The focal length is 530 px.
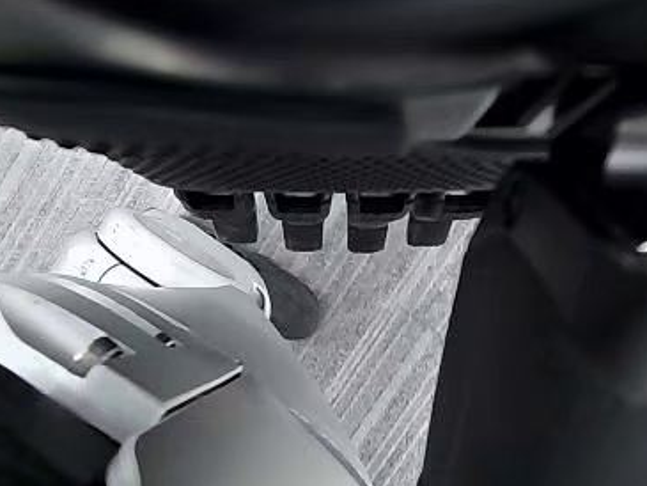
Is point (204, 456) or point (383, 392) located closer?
point (204, 456)

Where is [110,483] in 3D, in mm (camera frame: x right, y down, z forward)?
(-30, 34, 71)

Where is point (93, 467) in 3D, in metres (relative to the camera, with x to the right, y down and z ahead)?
(-0.033, 0.032, 0.072)

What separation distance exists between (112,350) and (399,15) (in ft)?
0.28

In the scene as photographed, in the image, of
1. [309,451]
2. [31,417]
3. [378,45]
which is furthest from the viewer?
[309,451]

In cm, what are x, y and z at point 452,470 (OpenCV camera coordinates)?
(1.7, 3.0, 6.6)

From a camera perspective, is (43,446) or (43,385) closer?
(43,446)

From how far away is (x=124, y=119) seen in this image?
0.211 feet

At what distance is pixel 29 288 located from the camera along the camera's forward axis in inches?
4.99

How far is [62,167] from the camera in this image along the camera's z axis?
0.60 meters

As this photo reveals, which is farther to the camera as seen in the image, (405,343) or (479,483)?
(405,343)

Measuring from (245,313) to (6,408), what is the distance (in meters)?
0.12

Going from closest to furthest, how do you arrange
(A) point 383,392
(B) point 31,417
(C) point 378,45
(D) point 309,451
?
(C) point 378,45 < (B) point 31,417 < (D) point 309,451 < (A) point 383,392

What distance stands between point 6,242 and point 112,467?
2.033 feet

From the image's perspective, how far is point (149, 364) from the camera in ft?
0.35

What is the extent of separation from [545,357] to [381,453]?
1.933 ft

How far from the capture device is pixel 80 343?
10.7cm

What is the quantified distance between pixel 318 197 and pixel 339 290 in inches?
18.72

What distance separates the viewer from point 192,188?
0.10 meters

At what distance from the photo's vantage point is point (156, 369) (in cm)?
10.6

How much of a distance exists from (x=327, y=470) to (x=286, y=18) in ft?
0.26

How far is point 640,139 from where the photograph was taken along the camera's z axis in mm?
52

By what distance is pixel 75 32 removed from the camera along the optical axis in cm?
5.5
